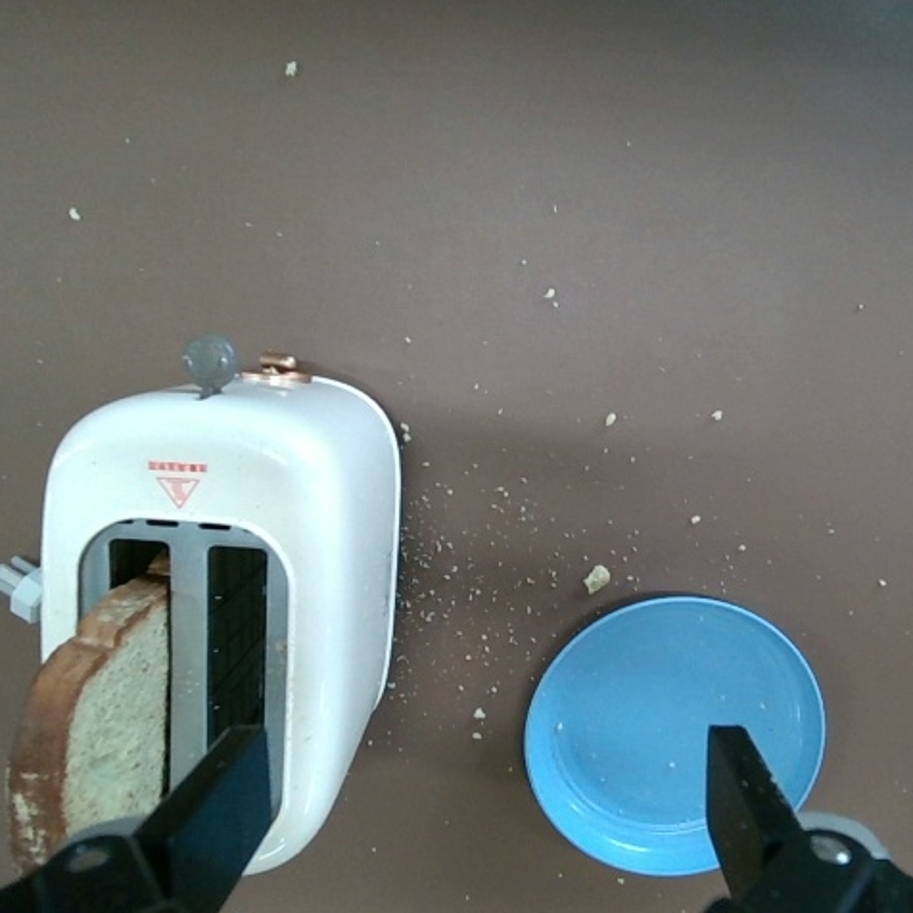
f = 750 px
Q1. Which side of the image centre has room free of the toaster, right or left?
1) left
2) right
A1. 2

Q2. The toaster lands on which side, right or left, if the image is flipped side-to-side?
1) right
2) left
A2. 1

